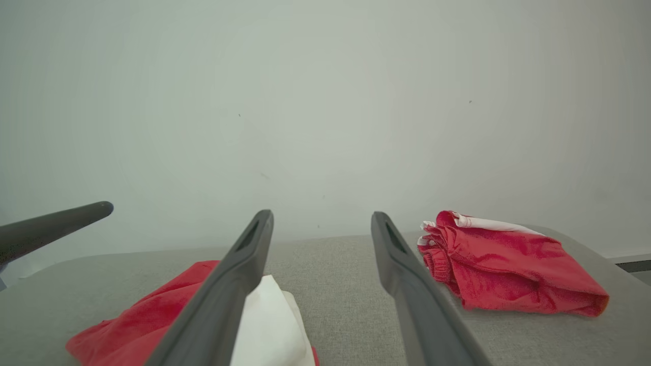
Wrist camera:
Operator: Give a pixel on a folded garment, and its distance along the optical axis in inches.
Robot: 508,269, 9.7 inches
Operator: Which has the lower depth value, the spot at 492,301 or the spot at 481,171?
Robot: the spot at 492,301
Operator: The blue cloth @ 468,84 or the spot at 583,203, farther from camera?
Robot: I don't see a blue cloth.
